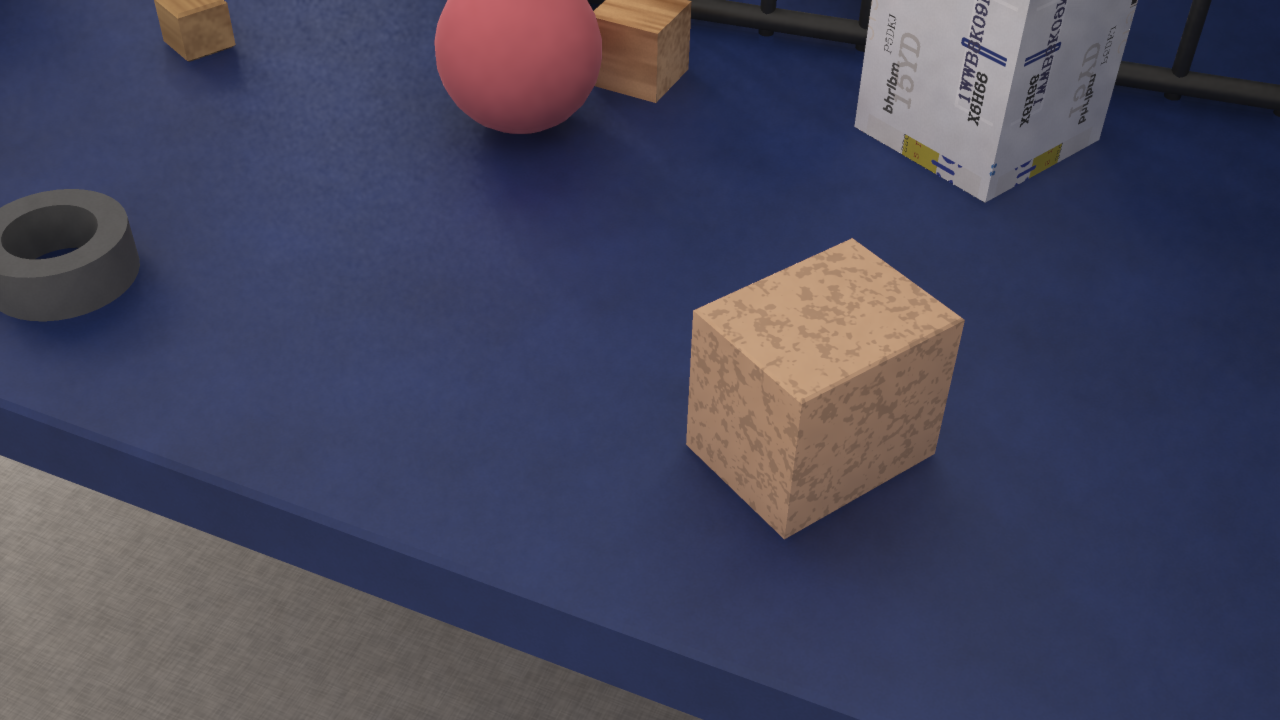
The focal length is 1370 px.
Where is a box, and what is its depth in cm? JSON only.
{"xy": [819, 383], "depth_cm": 36.8}
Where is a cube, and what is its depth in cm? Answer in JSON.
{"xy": [195, 26], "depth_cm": 59.4}
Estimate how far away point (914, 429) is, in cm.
41.0
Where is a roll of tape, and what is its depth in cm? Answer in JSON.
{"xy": [73, 272], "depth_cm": 46.1}
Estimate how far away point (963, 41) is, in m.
0.504
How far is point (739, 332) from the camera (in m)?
0.384
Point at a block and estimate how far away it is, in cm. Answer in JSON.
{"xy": [643, 46], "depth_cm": 56.8}
